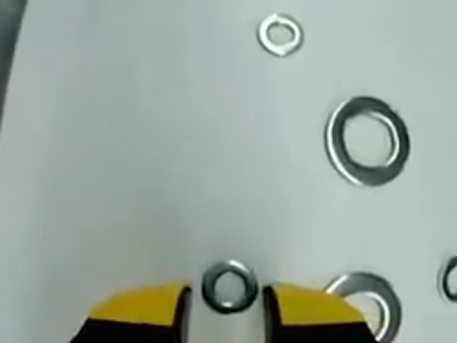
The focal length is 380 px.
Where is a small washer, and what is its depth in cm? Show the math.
Position in the image: (279, 33)
Edges: (264, 19), (296, 51)
Span in pixels = √((296 − 264)² + (51 − 19)²) = 45 px
Physical span ≈ 1.9 cm
Distance = focal length × physical span / span in pixels = 380 × 1.9 / 45 = 16.0 cm
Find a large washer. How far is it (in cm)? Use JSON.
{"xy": [367, 136], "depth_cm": 13.9}
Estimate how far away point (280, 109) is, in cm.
14.4
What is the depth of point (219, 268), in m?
0.12
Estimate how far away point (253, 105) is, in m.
0.14
